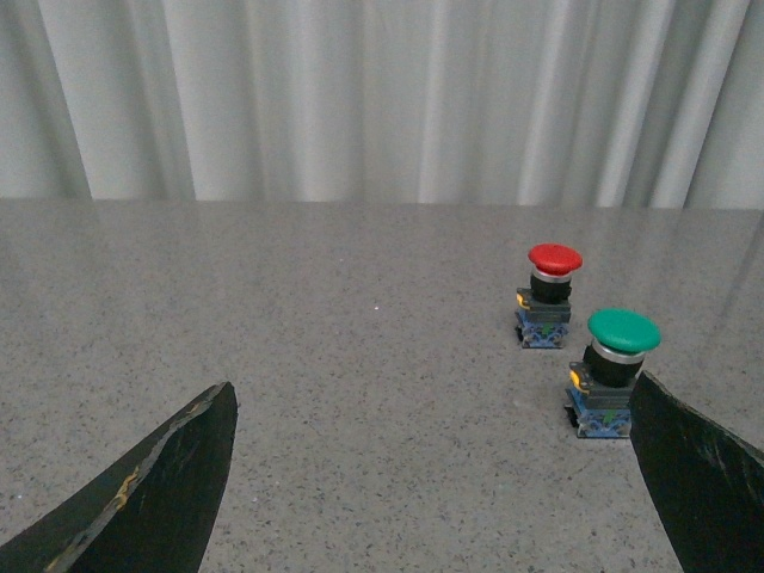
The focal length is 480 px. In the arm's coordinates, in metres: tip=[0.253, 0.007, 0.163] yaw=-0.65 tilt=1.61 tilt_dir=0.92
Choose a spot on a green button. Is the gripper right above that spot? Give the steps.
Green button: at (610, 373)
Spot straight below the gripper: below the picture
Gap right in the picture ≈ 0.127 m
Gap up in the picture ≈ 0.140 m
Picture right, in the arm's axes = (cos(yaw), sin(yaw)) = (cos(-0.65), sin(-0.65)) = (0.796, -0.605)
Picture up, in the arm's axes = (-sin(yaw), cos(yaw)) = (0.605, 0.796)
Move = gap right · picture right + gap up · picture up = 0.127 · (0.796, -0.605) + 0.140 · (0.605, 0.796) = (0.186, 0.035) m
Goal = tip + move = (0.253, 0.007) + (0.186, 0.035) = (0.439, 0.042) m
Length of the move = √(0.186² + 0.035²) = 0.189 m
Lined up (within 0.02 m)? 0.189 ≥ 0.02, so no
